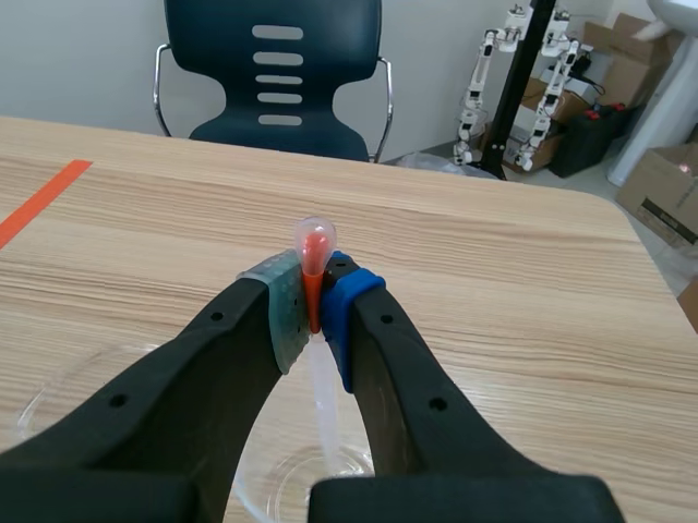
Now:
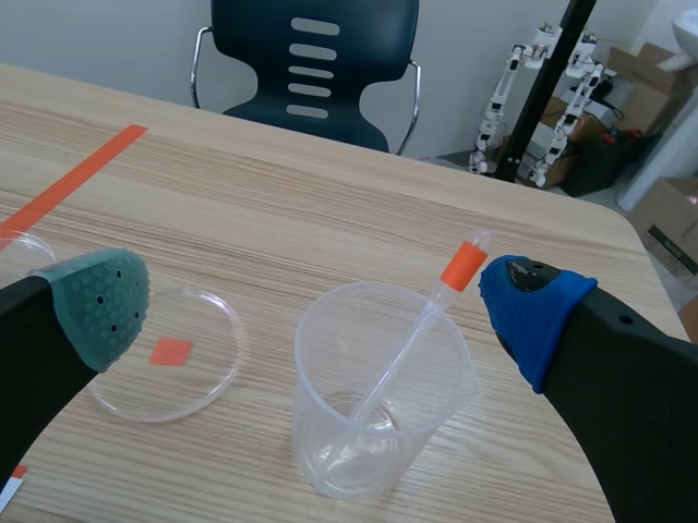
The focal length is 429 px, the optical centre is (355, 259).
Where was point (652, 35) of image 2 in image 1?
[625, 5]
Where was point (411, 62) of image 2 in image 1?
[380, 59]
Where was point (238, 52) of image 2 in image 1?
[201, 67]
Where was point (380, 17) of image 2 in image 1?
[342, 16]
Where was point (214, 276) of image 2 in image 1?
[165, 323]
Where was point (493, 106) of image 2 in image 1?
[471, 94]
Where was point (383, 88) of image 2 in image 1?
[355, 89]
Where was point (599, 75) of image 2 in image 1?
[575, 52]
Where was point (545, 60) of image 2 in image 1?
[519, 42]
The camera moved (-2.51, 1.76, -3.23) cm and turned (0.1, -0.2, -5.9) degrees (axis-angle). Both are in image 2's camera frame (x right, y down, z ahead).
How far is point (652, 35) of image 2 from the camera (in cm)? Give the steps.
In image 1: (625, 5)
Lens distortion: small
With the camera's turn undone = (625, 5) rotated by (-0.1, 0.2, 5.9) degrees = (652, 35)
Shift in x = 652 − 652 = 0 px, too small to triangulate
Depth ≈ 184.4 cm
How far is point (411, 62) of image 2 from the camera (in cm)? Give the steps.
In image 1: (380, 59)
Lens distortion: small
With the camera's turn undone = (380, 59) rotated by (-0.1, 0.2, 5.9) degrees = (402, 64)
Shift in x = 402 − 411 = -9 px, too small to triangulate
Depth ≈ 98.3 cm
